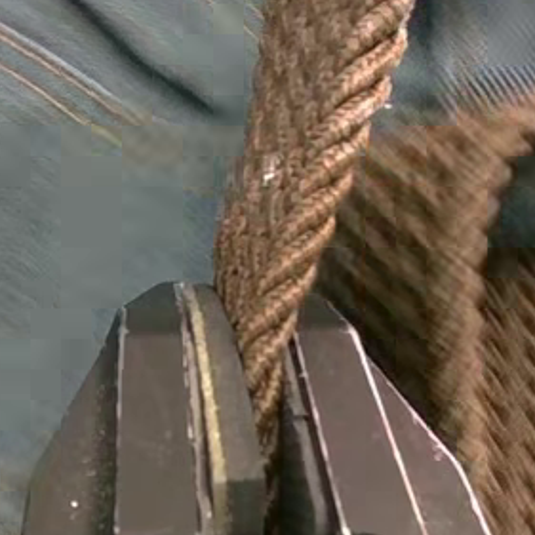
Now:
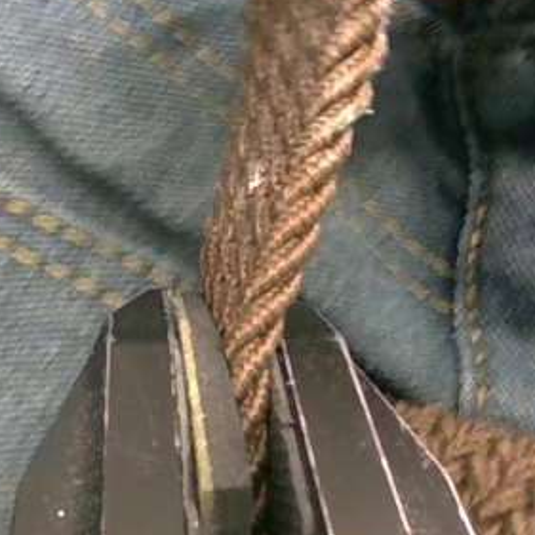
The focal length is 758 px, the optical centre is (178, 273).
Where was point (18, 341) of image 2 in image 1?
[83, 163]
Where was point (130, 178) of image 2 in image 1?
[154, 57]
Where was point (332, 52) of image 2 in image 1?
moved
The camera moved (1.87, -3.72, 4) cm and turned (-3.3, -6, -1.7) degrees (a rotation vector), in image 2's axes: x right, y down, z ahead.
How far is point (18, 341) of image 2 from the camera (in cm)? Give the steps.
Match in image 1: (83, 163)
Lens distortion: small
Corrected for the turn = (83, 163) rotated by (3.3, 6, 1.7) degrees = (166, 117)
Shift in y = 117 - 341 = -224 px
Pixels from centre = 117 - 273 = -156 px
Depth = (focal length * move down - pixels from centre * move ahead) / shift = (758 * (-3.72) - (-156) * 4) / (-224) = (-2819.76 - (-624)) / (-224) = -2195.76 / (-224) = 9.8 cm
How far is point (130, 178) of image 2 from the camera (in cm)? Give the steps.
Match in image 1: (154, 57)
Lens distortion: small
Corrected for the turn = (154, 57) rotated by (3.3, 6, 1.7) degrees = (241, 9)
Shift in y = 9 - 178 = -169 px
Pixels from centre = 9 - 273 = -264 px
Depth = (focal length * move down - pixels from centre * move ahead) / shift = (758 * (-3.72) - (-264) * 4) / (-169) = (-2819.76 - (-1056)) / (-169) = -1763.76 / (-169) = 10.4 cm
